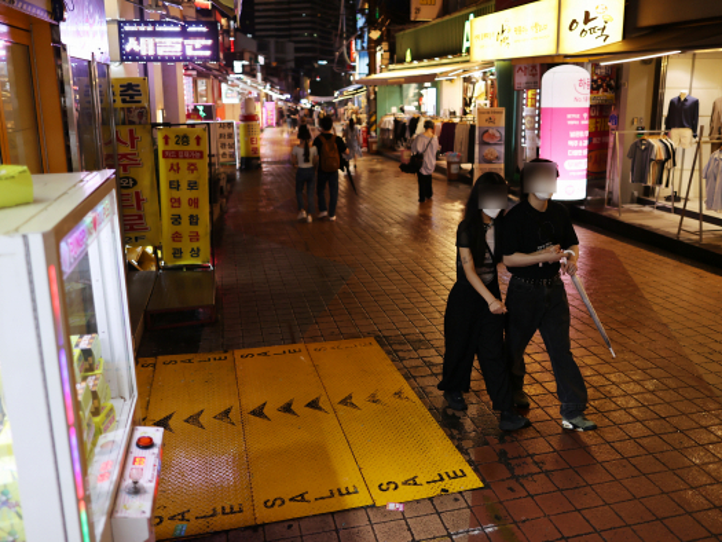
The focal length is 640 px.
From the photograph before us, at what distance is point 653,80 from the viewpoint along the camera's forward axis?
12.2 metres

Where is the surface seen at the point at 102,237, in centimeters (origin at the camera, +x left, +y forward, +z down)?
(101, 247, -13)

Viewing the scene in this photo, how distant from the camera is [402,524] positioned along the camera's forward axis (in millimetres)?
3484

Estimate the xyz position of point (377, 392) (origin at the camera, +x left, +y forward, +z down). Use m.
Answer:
(-0.13, 5.06, 0.97)

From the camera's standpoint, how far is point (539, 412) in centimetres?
478

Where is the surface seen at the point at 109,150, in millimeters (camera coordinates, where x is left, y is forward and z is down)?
(2957, 7438, -1413)

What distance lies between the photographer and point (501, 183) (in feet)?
13.7

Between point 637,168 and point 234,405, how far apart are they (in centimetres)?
866

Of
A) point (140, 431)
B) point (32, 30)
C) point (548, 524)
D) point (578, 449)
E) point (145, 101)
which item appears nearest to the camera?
point (140, 431)

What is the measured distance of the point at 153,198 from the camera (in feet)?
24.5

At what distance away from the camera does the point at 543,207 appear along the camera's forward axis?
4.26 m

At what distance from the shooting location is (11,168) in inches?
75.9

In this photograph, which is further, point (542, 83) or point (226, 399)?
point (542, 83)

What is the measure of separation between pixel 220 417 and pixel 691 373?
387 centimetres

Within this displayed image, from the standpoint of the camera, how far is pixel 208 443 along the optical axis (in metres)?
4.28

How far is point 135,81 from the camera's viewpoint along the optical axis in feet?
24.7

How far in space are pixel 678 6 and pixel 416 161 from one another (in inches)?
223

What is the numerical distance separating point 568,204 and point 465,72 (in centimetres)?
523

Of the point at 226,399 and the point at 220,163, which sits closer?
the point at 226,399

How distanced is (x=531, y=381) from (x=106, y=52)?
6.95 metres

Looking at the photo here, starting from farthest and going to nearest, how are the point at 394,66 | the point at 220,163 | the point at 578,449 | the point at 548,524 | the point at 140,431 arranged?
the point at 394,66
the point at 220,163
the point at 578,449
the point at 548,524
the point at 140,431

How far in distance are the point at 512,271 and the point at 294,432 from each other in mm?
1866

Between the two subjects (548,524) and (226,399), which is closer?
(548,524)
